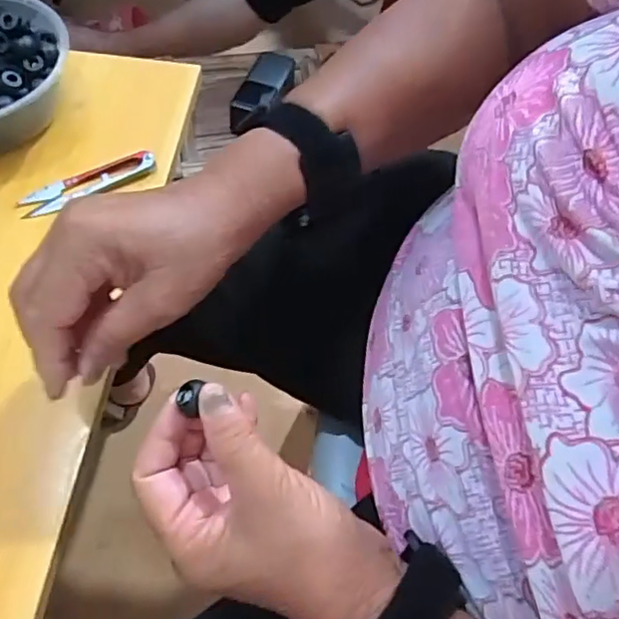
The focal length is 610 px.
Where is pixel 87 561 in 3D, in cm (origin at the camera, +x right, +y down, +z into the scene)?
(-27.3, 30.6, 74.9)

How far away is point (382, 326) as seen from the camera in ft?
1.231

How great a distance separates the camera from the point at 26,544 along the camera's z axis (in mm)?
328

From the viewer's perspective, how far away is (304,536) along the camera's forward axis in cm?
26.0

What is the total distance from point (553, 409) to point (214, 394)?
14.2 cm

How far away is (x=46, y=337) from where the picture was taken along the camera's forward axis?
0.921 feet

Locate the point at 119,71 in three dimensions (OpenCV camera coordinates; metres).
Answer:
(-0.162, -0.202, 0.491)

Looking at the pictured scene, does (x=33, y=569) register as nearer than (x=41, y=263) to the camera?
No

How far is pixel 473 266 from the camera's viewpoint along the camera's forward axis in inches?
10.54

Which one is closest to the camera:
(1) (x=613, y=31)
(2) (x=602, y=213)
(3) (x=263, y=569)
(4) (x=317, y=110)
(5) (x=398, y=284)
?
(2) (x=602, y=213)

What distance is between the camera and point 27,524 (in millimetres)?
333

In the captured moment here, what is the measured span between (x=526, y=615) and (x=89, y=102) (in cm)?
44.6

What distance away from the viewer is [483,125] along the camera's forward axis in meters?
0.266

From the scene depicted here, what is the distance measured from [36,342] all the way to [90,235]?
61mm

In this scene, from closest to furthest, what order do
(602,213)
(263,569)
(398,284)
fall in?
(602,213) → (263,569) → (398,284)

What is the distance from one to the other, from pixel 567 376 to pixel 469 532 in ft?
0.328

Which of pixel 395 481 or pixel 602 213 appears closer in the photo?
pixel 602 213

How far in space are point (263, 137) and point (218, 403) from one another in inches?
5.55

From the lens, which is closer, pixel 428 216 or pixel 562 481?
pixel 562 481

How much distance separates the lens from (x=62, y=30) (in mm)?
443

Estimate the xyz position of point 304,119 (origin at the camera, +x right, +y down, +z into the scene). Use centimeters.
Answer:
(-0.3, -10.2, 32.1)

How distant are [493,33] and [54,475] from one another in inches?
13.50

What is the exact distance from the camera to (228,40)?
1079 millimetres
